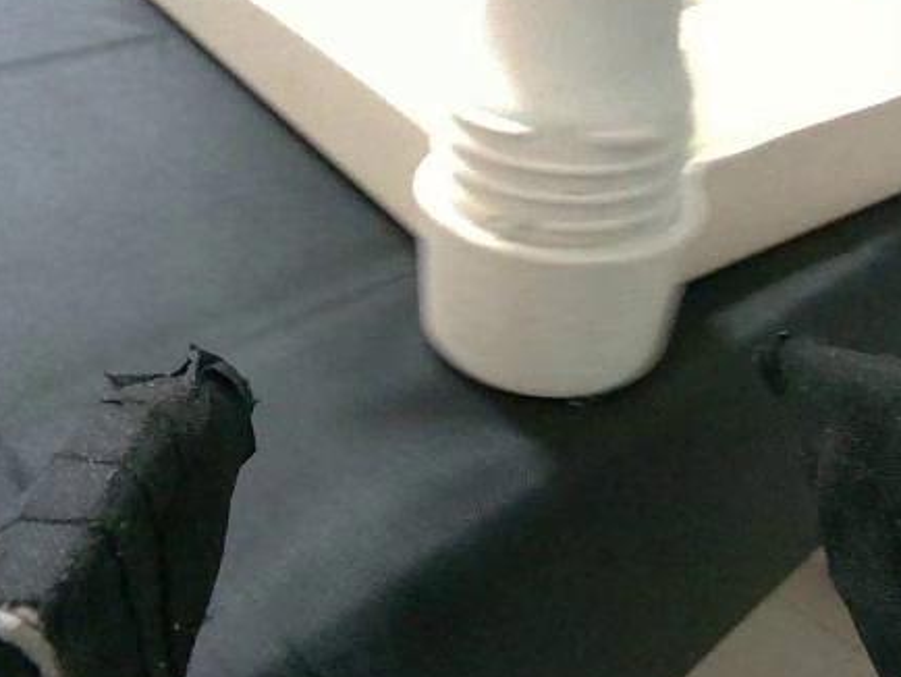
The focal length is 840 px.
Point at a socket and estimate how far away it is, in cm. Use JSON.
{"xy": [567, 200], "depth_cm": 14.3}
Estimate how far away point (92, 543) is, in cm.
6.5
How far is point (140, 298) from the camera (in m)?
0.202
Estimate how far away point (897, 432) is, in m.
0.079
